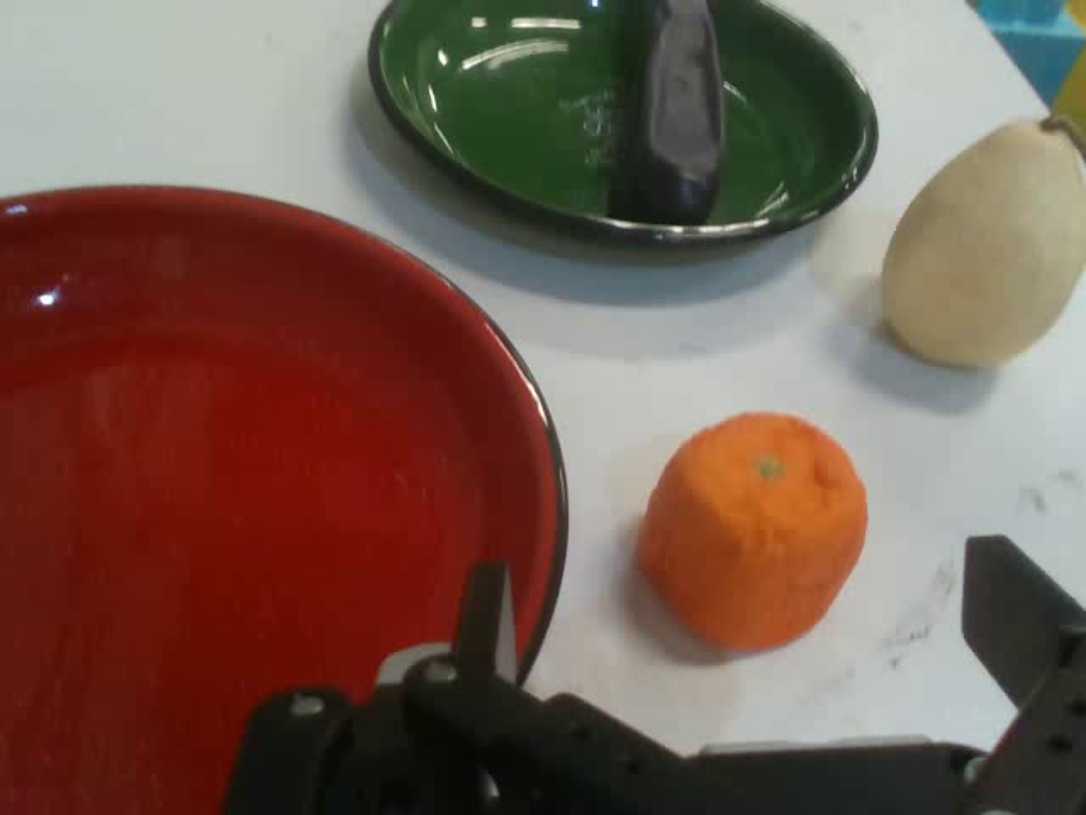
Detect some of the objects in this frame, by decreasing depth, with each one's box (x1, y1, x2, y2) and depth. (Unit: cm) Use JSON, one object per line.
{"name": "green plate", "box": [370, 0, 877, 243], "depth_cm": 47.9}
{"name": "beige pear", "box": [882, 117, 1086, 367], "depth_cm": 35.5}
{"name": "red plate", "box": [0, 188, 567, 815], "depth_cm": 32.2}
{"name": "orange fruit", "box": [636, 413, 867, 652], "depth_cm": 27.8}

